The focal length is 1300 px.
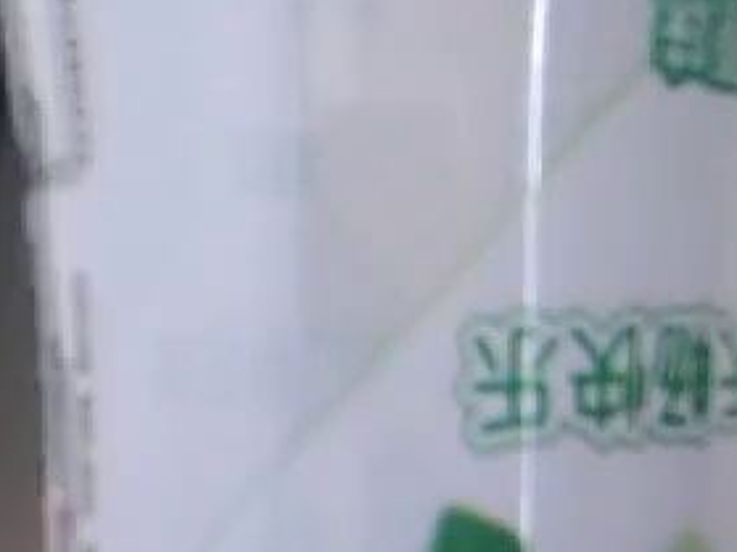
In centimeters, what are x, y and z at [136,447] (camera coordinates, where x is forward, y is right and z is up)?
(8.2, -1.5, -1.1)

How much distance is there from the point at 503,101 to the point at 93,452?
34mm

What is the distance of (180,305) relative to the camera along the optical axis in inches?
3.18

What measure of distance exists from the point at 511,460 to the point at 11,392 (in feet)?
0.620

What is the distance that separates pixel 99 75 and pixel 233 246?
0.015 m

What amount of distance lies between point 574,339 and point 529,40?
18 millimetres

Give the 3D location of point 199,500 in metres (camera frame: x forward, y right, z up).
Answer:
(0.079, -0.010, -0.014)

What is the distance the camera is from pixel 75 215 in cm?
8.5

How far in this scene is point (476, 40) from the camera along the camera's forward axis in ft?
0.254

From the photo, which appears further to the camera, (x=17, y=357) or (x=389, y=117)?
(x=17, y=357)

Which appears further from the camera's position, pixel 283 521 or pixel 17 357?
pixel 17 357

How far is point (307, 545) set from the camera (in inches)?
3.01

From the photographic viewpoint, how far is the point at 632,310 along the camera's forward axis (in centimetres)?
7.9

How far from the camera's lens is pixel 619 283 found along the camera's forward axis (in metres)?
0.079

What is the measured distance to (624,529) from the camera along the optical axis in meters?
0.078

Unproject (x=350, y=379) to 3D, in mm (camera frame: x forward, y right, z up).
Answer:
(77, -1, -6)

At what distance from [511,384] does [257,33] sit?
0.026 meters

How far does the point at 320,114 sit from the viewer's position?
7.9cm

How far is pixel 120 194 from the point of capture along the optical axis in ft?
0.272
